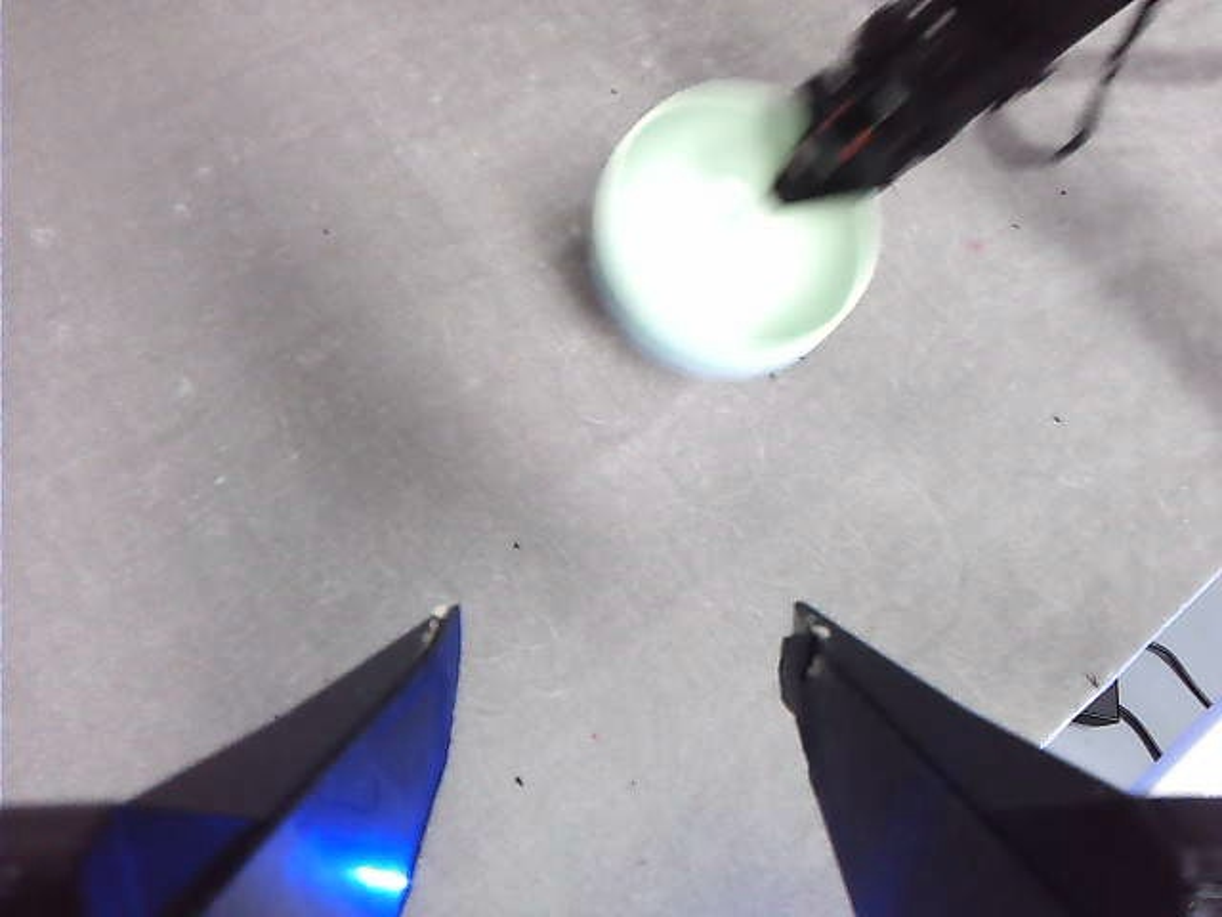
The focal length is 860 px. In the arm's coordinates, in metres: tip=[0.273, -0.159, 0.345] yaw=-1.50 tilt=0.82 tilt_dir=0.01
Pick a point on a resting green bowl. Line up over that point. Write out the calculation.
Resting green bowl: pixel (722, 277)
Going straight down, the gripper lands at: (579, 810)
Error right in the picture ≈ 0.073 m
Error up in the picture ≈ 0.271 m
Picture right, in the arm's axes = (cos(yaw), sin(yaw)) = (cos(-1.50), sin(-1.50)) = (0.071, -0.997)
Picture up, in the arm's axes = (-sin(yaw), cos(yaw)) = (0.997, 0.071)
Move = error right · picture right + error up · picture up = 0.073 · (0.071, -0.997) + 0.271 · (0.997, 0.071) = (0.275, -0.054) m
Target = tip + move = (0.273, -0.159) + (0.275, -0.054) = (0.548, -0.213) m
Distance to move = √(0.275² + (-0.054)²) = 0.280 m
Lined up to begin with (within 0.02 m)? 0.280 ≥ 0.02, so no
